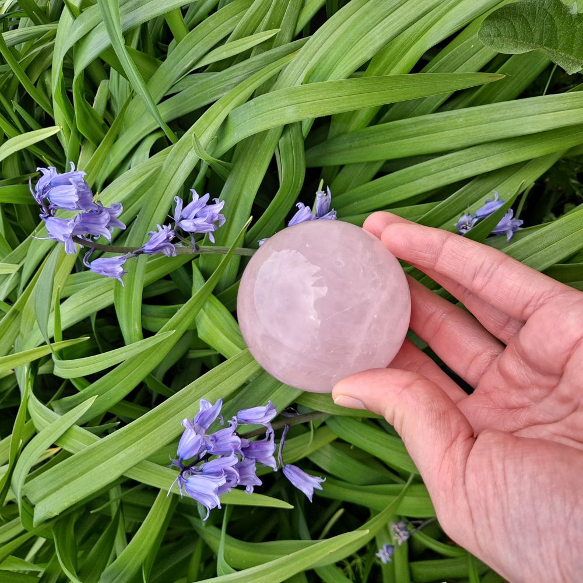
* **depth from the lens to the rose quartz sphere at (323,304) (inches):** 10.7
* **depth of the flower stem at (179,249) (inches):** 11.8
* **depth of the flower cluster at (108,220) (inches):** 11.1
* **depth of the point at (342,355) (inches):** 11.0
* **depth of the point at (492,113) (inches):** 11.9
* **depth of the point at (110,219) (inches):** 11.1
